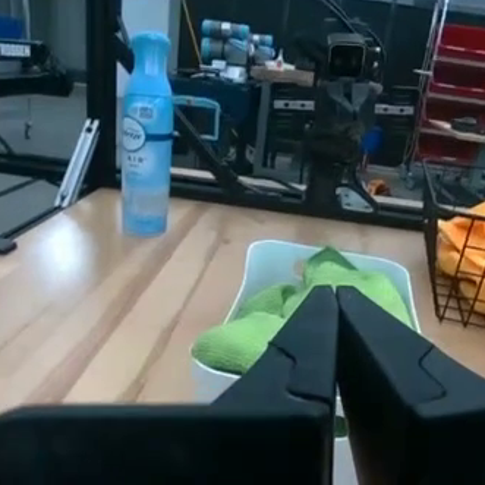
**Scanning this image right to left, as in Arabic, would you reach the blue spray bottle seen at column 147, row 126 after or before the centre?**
after

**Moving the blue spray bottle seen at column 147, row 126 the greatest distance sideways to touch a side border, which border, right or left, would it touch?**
right

